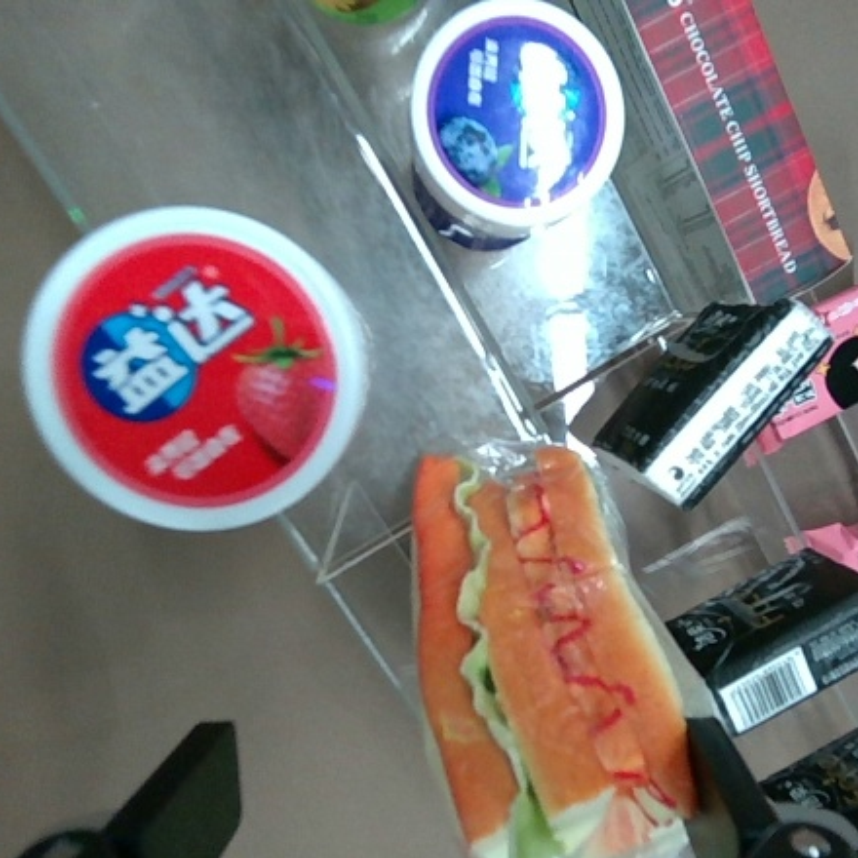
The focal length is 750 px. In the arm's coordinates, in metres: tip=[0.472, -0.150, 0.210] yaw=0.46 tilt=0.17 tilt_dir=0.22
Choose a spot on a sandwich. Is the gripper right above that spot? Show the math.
Sandwich: pixel (546, 665)
Going straight down, the gripper lands at: (464, 727)
Error right in the image ≈ 0.015 m
Error up in the image ≈ 0.017 m
Image right, in the arm's axes = (cos(yaw), sin(yaw)) = (cos(0.46), sin(0.46)) = (0.896, 0.444)
Image up, in the arm's axes = (-sin(yaw), cos(yaw)) = (-0.444, 0.896)
Move = error right · image right + error up · image up = 0.015 · (0.896, 0.444) + 0.017 · (-0.444, 0.896) = (0.006, 0.022) m
Target = tip + move = (0.472, -0.150) + (0.006, 0.022) = (0.478, -0.128) m
Distance to move = √(0.006² + 0.022²) = 0.023 m
Lined up (within 0.02 m)? 0.023 ≥ 0.02, so no
